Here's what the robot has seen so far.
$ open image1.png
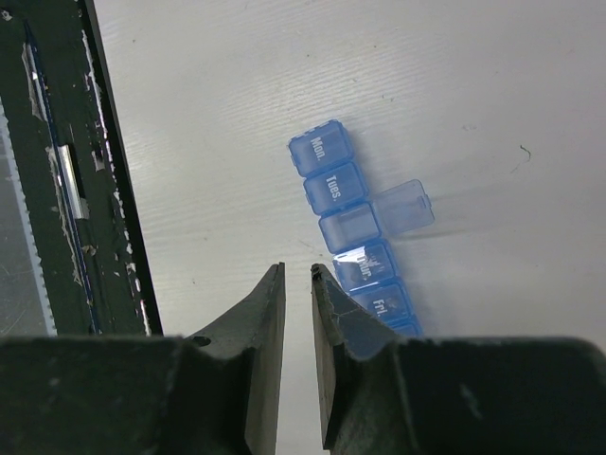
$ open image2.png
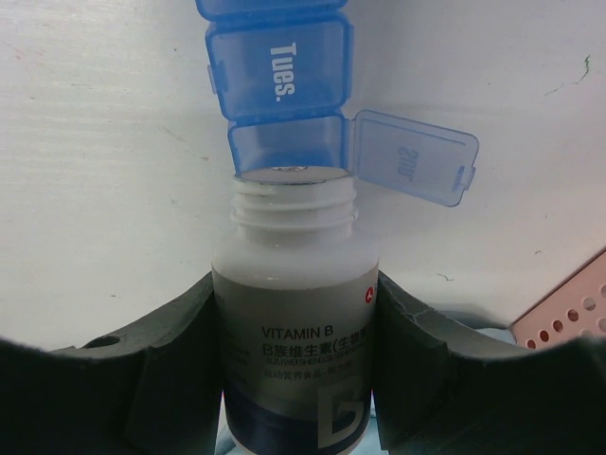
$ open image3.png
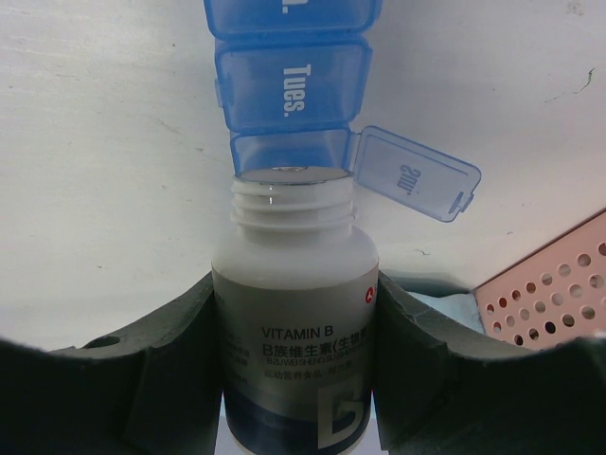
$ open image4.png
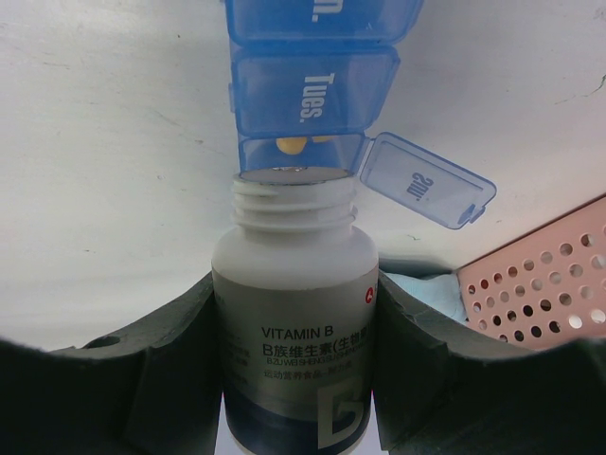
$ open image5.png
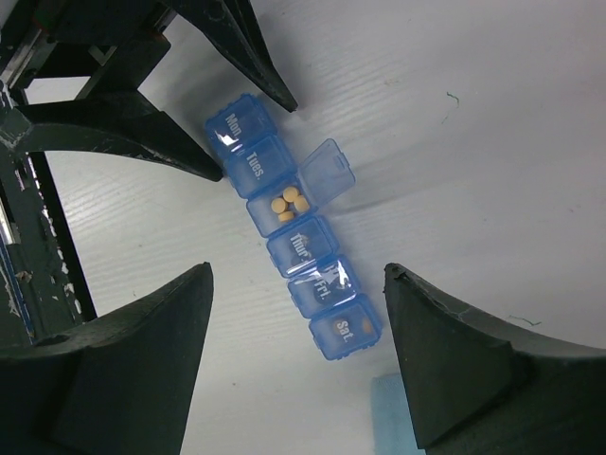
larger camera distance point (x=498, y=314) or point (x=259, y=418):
point (x=259, y=418)
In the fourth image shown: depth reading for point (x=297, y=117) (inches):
3.8
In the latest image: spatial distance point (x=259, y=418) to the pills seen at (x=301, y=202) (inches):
6.4
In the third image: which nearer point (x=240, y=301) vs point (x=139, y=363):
point (x=139, y=363)
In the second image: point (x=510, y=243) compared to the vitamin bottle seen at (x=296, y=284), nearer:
vitamin bottle seen at (x=296, y=284)
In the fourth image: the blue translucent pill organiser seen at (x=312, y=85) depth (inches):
3.4
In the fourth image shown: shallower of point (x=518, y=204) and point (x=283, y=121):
point (x=283, y=121)
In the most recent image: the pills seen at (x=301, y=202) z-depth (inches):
8.8
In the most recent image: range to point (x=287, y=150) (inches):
8.9
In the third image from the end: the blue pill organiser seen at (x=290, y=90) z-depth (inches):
3.8
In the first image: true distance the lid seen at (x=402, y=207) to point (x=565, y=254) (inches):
4.3
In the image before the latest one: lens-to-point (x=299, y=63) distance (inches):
3.2
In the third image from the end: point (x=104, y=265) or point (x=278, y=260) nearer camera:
point (x=278, y=260)
